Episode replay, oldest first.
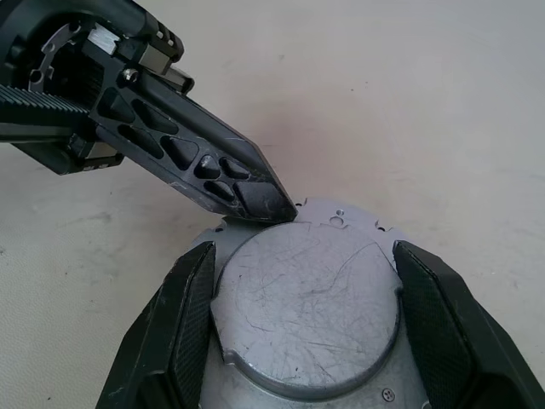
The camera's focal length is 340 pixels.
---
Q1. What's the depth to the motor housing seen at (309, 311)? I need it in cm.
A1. 9 centimetres

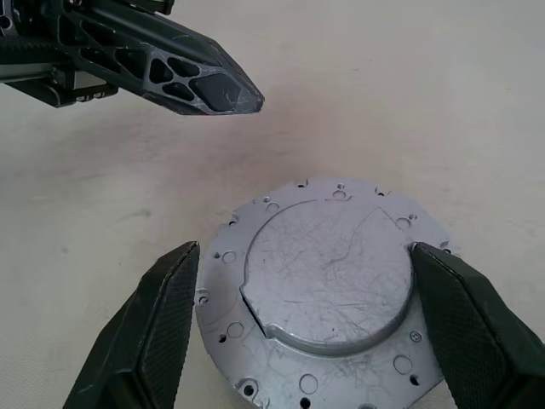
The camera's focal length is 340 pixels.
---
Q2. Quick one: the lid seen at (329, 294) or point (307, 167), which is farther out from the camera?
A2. Point (307, 167)

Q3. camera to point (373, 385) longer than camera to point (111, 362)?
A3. Yep

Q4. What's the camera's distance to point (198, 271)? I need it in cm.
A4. 14 centimetres

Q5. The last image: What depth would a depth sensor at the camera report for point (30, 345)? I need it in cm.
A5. 14 centimetres

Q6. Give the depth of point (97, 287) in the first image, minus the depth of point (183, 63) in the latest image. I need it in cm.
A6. 4 centimetres

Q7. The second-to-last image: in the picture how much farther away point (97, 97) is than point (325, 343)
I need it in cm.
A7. 2 centimetres

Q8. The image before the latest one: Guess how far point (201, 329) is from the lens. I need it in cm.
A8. 8 centimetres

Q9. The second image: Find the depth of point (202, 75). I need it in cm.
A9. 11 centimetres

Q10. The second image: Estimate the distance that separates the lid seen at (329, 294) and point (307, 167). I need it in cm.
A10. 10 centimetres

